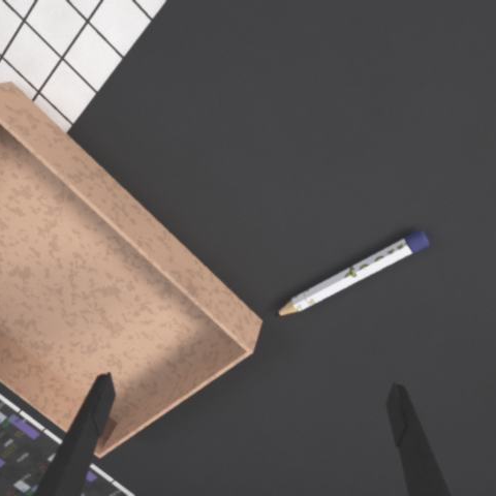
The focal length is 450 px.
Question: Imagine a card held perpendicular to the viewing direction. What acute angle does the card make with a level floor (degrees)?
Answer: 29 deg.

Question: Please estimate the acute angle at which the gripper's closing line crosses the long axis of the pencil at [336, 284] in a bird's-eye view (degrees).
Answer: 39 deg.

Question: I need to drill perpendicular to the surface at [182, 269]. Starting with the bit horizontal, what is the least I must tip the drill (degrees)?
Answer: 0 deg.

